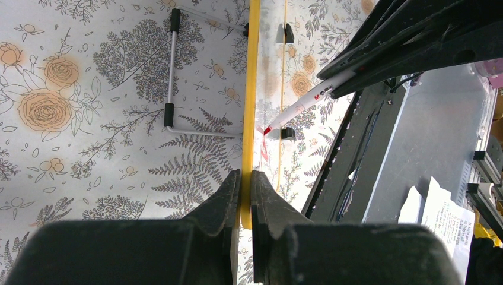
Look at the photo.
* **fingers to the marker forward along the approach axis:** 6.5 cm
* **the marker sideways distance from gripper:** 5.4 cm right
